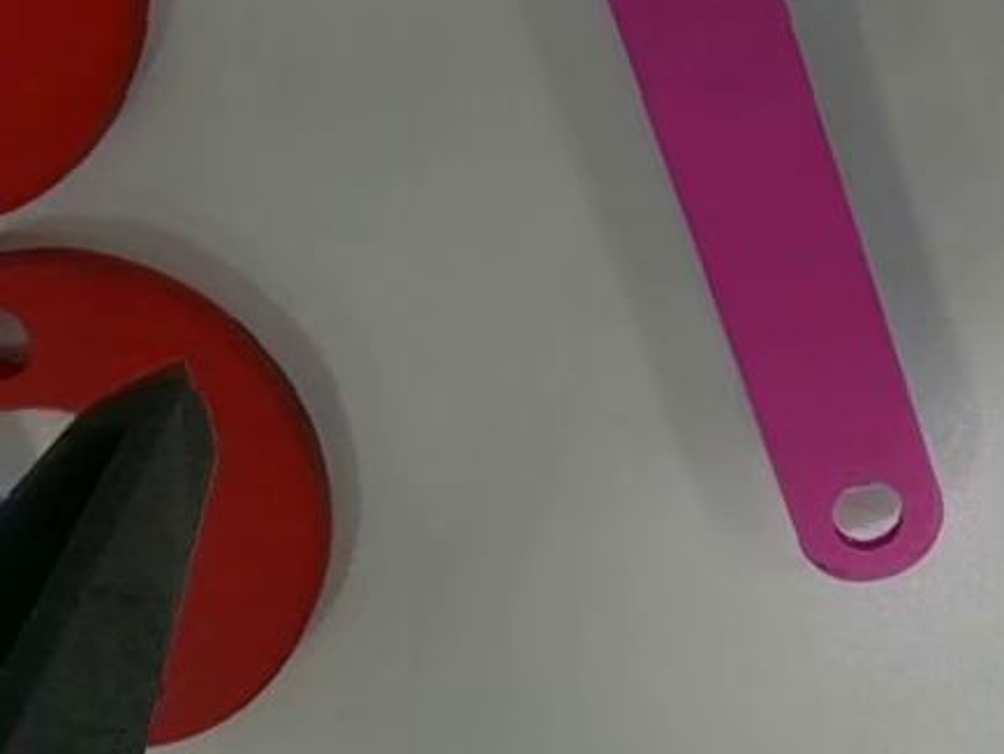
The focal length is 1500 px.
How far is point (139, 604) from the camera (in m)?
0.106
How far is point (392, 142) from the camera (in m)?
0.195
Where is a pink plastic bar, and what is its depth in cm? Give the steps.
Position in the image: (810, 313)
Opposite edges: (654, 126), (807, 72)
Size in the image = sqrt((807 - 654)^2 + (126 - 72)^2) = 162 px
Real size ≈ 2.0 cm
Depth = focal length * real size / size in the image = 1500 * 2.0 / 162 = 18.5 cm
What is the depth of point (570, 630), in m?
0.217
